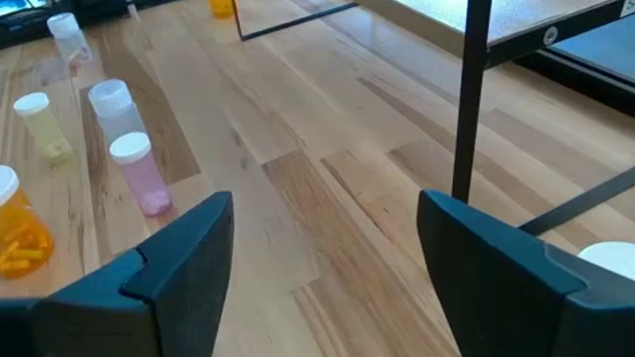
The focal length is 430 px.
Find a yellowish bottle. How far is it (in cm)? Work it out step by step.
Pixel: (31, 106)
Endpoints: (27, 96), (60, 162)
Size in the image = sqrt((60 - 27)^2 + (162 - 96)^2) = 74 px
Actual size: about 6.5 cm
Distance from the camera = focal length * actual size / size in the image = 430 * 6.5 / 74 = 37.8 cm
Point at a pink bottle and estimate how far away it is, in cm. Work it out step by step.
Pixel: (131, 155)
Endpoints: (126, 182), (156, 167)
Size in the image = sqrt((156 - 126)^2 + (182 - 167)^2) = 34 px
Actual size: about 2.3 cm
Distance from the camera = focal length * actual size / size in the image = 430 * 2.3 / 34 = 29.1 cm
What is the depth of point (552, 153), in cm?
32.3
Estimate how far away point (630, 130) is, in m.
0.331
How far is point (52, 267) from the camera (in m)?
0.296
